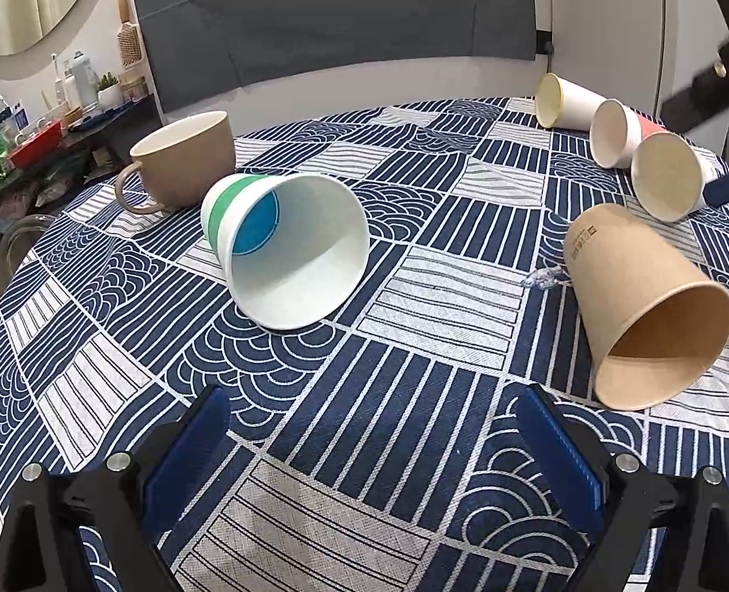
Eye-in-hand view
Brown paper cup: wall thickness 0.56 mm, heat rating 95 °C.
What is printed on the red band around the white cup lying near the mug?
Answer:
The band on that white cup is green, not red, and nothing can be seen printed on it.
Seen from the camera, which is farther off, the brown paper cup at <644, 309> or the tabletop at <430, 234>?
Answer:
The tabletop
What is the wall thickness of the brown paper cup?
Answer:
0.56 mm
Please tell me the depth of point <424, 204> as seen from the camera. Roughly is fine.
Answer:
25 centimeters
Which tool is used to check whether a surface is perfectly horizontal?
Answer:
A spirit level
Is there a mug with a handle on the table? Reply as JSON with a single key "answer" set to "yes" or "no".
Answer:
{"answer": "yes"}
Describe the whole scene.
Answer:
Several paper cups lie on their sides on a table covered with a navy and white patterned cloth, and a brown mug sits to the left. Two dark gripper fingers with blue pads reach in from the bottom edge. A dark sheet hangs in the background, with a cluttered shelf on the far left.
